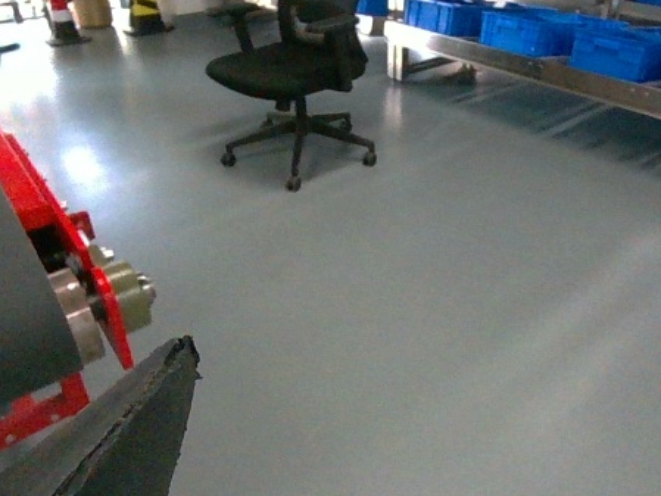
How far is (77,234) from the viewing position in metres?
0.570

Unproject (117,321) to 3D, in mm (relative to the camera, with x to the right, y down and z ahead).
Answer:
(-177, 61, 512)

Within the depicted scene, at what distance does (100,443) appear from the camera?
76 mm

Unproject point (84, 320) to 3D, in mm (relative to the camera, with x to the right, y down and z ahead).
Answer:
(-202, 59, 509)

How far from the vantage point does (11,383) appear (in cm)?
48.6

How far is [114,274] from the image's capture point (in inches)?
20.95

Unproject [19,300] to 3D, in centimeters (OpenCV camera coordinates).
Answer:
(-24.8, 4.2, 49.6)

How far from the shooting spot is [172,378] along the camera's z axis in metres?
0.092

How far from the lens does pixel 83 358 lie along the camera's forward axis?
1.689ft

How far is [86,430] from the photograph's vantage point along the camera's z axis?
0.079m

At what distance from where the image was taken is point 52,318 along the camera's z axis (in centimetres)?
49.5

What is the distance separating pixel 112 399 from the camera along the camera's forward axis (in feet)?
0.280

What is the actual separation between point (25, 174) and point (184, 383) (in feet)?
2.182
